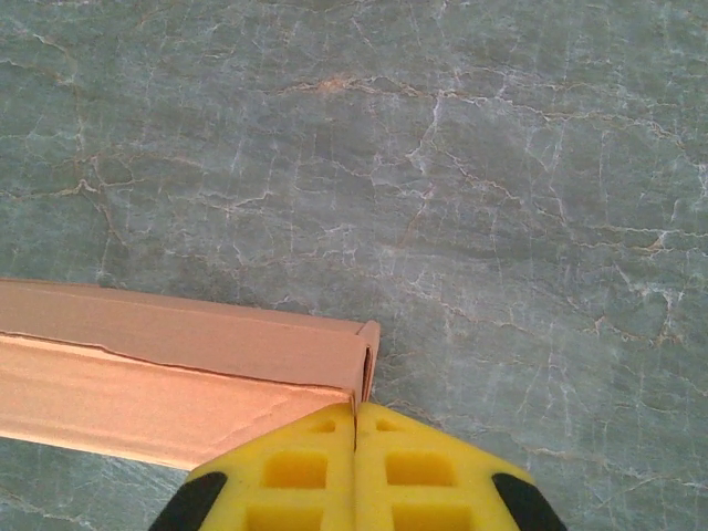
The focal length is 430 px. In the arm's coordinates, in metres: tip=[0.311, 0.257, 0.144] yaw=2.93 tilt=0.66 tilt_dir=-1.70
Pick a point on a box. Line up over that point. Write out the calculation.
Box: at (167, 377)
Going straight down, the gripper lands at: (375, 382)
Error right in the image ~ -0.049 m
Error up in the image ~ 0.009 m
Image right, in the arm's axes = (cos(yaw), sin(yaw)) = (cos(2.93), sin(2.93)) = (-0.978, 0.210)
Image up, in the arm's axes = (-sin(yaw), cos(yaw)) = (-0.210, -0.978)
Move = error right * image right + error up * image up = -0.049 * (-0.978, 0.210) + 0.009 * (-0.210, -0.978) = (0.046, -0.019) m
Goal = tip + move = (0.311, 0.257) + (0.046, -0.019) = (0.357, 0.238) m
Distance to move = sqrt(0.046**2 + (-0.019)**2) = 0.050 m
Already lined up (within 0.02 m)? 0.050 >= 0.02, so no
